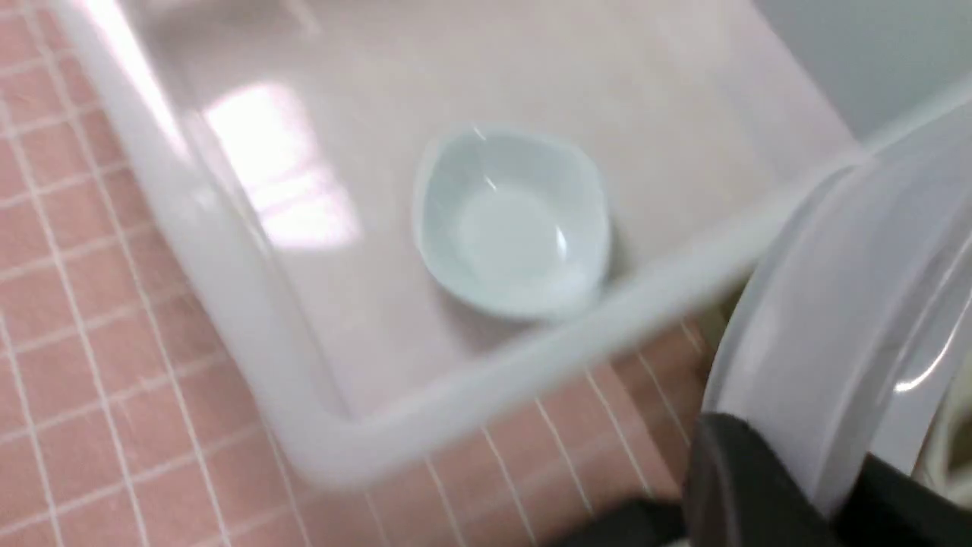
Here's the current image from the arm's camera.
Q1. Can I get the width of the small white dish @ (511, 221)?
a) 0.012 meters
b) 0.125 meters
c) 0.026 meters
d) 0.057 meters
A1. b) 0.125 meters

